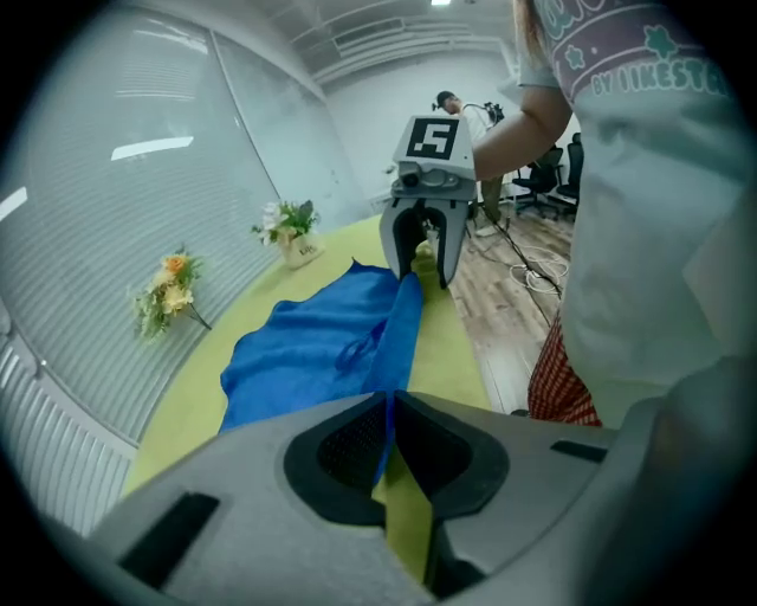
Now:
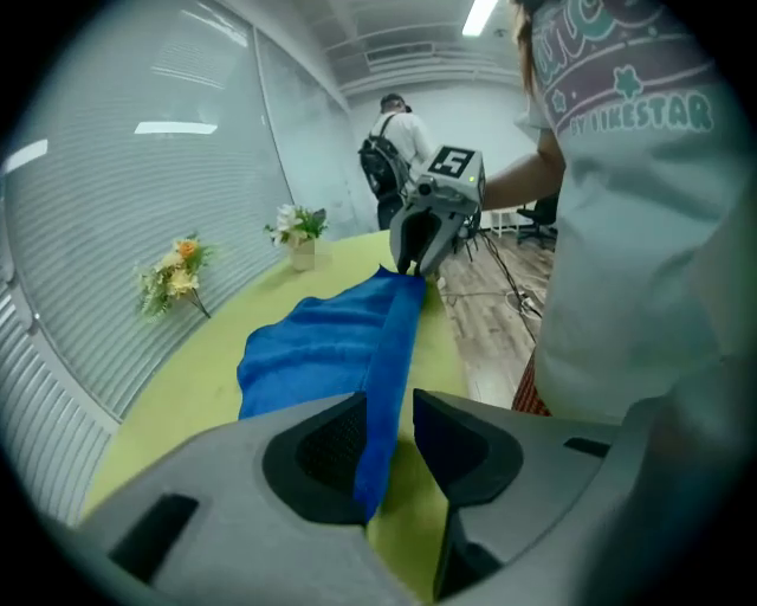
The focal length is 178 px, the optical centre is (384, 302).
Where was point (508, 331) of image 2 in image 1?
[515, 307]
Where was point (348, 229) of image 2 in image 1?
[339, 218]
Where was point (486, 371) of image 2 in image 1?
[497, 348]
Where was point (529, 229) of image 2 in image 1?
[526, 198]
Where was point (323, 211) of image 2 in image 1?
[309, 203]
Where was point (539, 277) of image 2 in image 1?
[542, 248]
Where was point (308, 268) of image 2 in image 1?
[302, 264]
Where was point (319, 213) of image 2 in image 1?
[306, 206]
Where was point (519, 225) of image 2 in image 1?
[516, 195]
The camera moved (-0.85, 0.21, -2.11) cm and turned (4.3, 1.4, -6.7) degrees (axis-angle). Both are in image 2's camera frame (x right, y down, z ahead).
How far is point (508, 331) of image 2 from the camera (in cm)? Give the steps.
Match in image 1: (515, 307)
Lens distortion: too large to triangulate
Depth ≈ 104.7 cm
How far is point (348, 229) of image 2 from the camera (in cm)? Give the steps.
Match in image 1: (339, 218)
Lens distortion: small
Without the rotation = (339, 218) rotated by (-4.3, -1.4, 6.7) degrees = (345, 229)
Disparity in x = 345 - 348 = -3 px, too small to triangulate
Depth ≈ 161.5 cm
